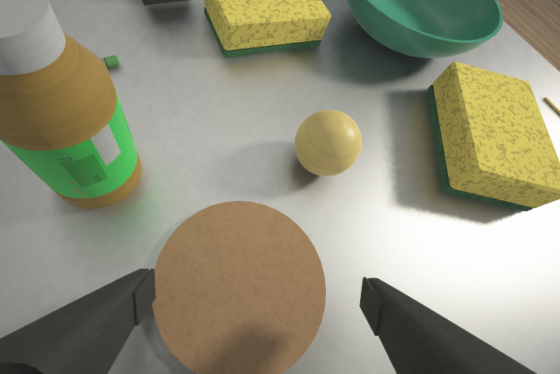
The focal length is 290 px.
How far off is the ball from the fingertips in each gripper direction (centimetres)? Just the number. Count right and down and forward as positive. [4.0, -6.7, 4.4]
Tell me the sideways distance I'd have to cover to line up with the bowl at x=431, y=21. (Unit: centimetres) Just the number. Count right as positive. 18.0
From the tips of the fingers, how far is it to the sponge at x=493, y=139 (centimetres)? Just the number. 19.5
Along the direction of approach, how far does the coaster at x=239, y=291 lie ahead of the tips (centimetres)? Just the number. 1.3
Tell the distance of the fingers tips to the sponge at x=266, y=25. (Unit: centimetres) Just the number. 19.3
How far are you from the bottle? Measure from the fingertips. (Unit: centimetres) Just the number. 11.6
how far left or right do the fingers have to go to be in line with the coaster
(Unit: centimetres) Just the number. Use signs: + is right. -1.0
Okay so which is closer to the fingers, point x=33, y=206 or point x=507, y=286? point x=33, y=206
